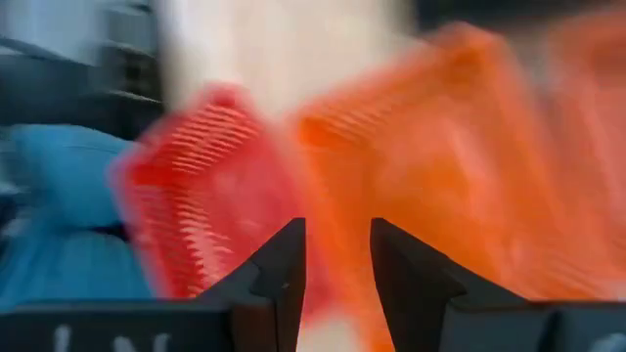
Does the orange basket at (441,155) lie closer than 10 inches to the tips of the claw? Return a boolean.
True
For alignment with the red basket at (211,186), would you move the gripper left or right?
left
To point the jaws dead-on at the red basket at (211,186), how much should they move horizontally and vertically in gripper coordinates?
Left by 3.7 inches; down by 1.8 inches
